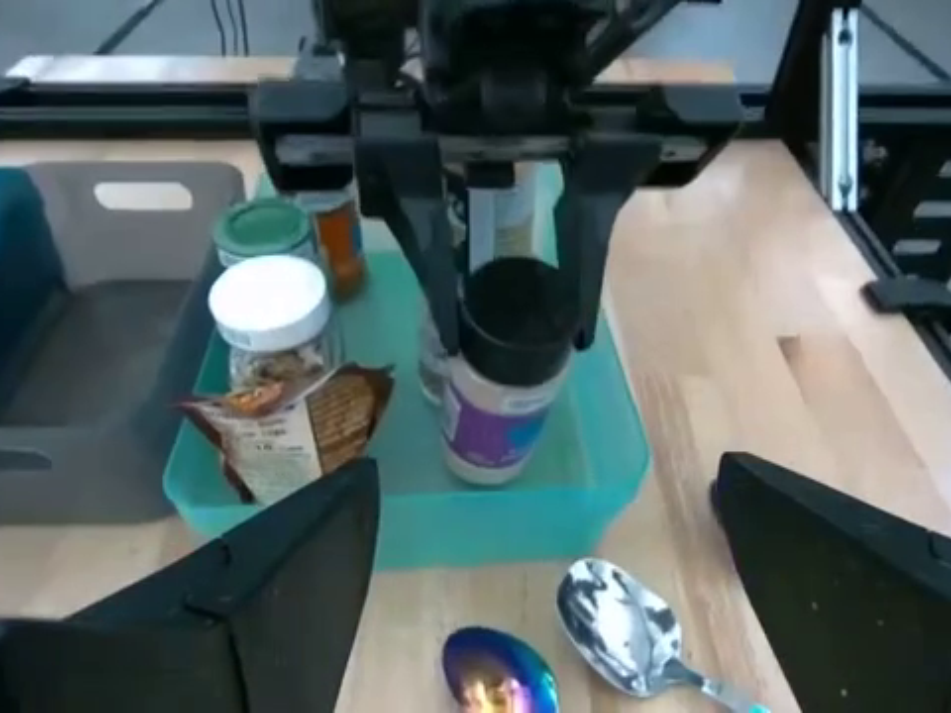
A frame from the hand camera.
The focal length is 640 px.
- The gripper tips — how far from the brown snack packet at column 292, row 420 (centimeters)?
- 12.8 centimeters
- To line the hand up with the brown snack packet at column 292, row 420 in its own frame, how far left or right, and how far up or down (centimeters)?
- 7.5 centimeters left and 3.6 centimeters down
